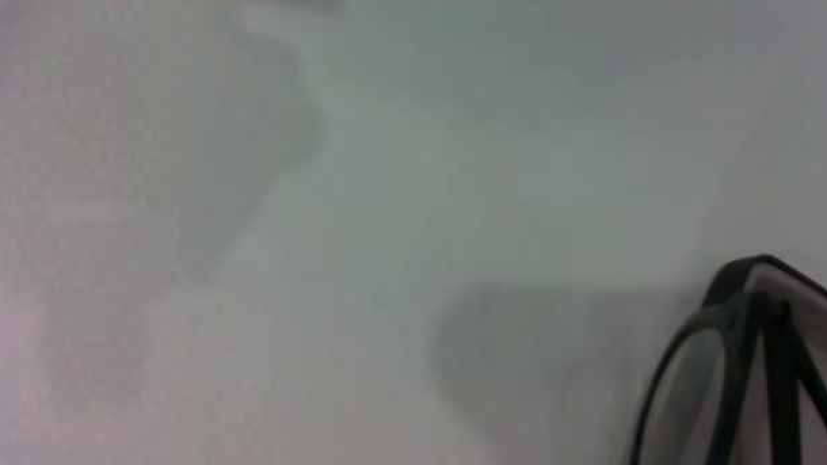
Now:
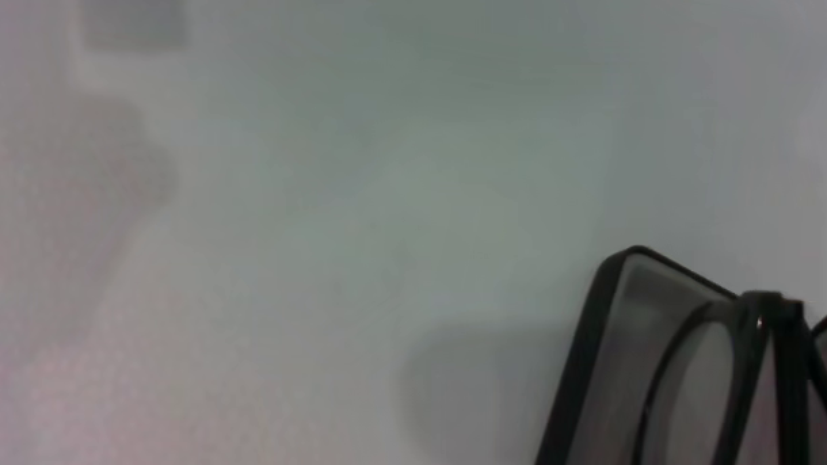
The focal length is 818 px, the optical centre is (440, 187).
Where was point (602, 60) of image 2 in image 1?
[787, 89]
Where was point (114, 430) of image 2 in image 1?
[254, 390]
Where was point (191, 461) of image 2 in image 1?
[322, 434]
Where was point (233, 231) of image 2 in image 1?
[393, 209]
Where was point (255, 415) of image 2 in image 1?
[388, 399]
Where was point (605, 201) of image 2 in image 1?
[766, 240]
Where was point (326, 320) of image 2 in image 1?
[468, 316]
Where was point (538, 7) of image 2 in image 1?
[730, 23]
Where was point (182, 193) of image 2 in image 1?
[350, 163]
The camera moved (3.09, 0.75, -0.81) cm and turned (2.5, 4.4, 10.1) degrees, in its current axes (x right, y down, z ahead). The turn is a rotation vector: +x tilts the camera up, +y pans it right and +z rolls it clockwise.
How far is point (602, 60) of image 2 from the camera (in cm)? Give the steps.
In image 1: (787, 89)
Lens distortion: small
Without the rotation = (787, 89) rotated by (-2.5, -4.4, -10.1) degrees = (695, 75)
Parallax in x = 695 - 602 = 93 px
Pixels from centre = 695 - 440 = 255 px
Depth = (focal length · move right - pixels from centre · move ahead) / parallax = (818 · 3.09 - 255 · (-0.81)) / 93 = (2527.62 - (-206.55)) / 93 = 2734.17 / 93 = 29.4 cm
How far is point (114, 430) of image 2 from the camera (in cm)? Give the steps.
In image 1: (254, 390)
Lens distortion: small
Without the rotation = (254, 390) rotated by (-2.5, -4.4, -10.1) degrees = (227, 469)
Parallax in x = 227 - 114 = 113 px
Pixels from centre = 227 - 440 = -213 px
Depth = (focal length · move right - pixels from centre · move ahead) / parallax = (818 · 3.09 - (-213) · (-0.81)) / 113 = (2527.62 - 172.53) / 113 = 2355.09 / 113 = 20.8 cm
